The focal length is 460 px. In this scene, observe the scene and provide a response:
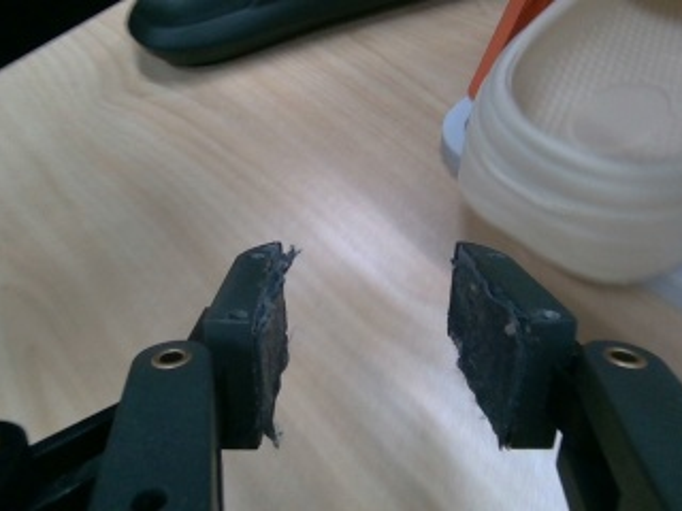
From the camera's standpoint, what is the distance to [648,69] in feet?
0.53

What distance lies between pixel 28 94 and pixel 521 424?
328 mm

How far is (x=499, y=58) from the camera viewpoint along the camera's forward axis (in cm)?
14.4

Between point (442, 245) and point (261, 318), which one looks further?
point (442, 245)

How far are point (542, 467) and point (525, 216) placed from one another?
0.252 ft

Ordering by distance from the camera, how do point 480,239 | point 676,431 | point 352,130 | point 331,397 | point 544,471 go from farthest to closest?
1. point 352,130
2. point 480,239
3. point 331,397
4. point 544,471
5. point 676,431

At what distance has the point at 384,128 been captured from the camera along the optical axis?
0.22 metres

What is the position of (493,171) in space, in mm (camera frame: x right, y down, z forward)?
(47, -26, 143)

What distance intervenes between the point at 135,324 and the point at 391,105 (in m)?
0.16

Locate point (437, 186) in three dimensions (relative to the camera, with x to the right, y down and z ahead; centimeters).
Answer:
(4.2, -3.0, 20.1)

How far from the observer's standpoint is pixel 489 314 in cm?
8.6

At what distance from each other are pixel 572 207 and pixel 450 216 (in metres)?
0.06

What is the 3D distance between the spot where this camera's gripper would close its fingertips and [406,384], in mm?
63

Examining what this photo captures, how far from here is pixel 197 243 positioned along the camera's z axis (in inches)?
8.00

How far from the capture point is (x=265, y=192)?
213 millimetres

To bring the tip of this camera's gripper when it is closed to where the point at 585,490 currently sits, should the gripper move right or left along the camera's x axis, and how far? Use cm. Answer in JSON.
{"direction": "right", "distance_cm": 2.8}

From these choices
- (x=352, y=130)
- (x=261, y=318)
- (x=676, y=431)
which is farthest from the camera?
(x=352, y=130)

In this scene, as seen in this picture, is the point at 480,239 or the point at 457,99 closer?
the point at 480,239

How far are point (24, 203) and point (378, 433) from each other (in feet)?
0.69

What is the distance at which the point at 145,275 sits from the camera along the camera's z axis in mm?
199

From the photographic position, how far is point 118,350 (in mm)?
182

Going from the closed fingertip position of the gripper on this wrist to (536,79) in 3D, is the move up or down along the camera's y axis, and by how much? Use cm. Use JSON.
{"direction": "up", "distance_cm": 6.3}

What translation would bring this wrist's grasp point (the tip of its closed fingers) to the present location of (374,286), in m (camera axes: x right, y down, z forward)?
(0.006, 0.006, 0.068)

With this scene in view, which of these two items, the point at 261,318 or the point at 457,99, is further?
the point at 457,99

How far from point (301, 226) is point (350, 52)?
0.12m

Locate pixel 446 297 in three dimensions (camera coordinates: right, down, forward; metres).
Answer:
(0.039, 0.016, 0.174)

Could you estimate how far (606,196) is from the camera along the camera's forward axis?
5.01 inches
